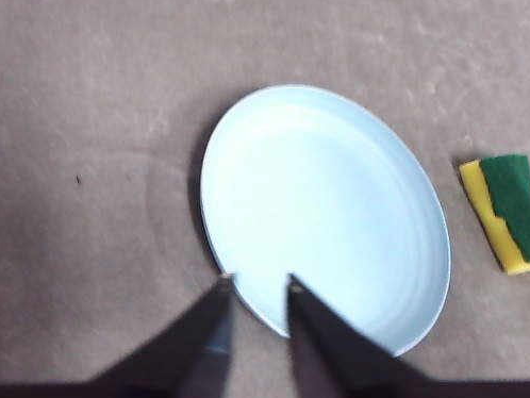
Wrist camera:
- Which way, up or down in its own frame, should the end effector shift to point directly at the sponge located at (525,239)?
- down
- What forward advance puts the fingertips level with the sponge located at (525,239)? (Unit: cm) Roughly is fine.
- 24 centimeters
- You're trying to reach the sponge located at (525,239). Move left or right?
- right
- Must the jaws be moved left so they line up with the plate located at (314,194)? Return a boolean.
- false
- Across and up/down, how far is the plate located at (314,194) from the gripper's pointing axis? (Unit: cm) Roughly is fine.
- 4 centimeters right / 5 centimeters down
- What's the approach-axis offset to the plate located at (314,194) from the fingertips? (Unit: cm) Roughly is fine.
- 22 centimeters
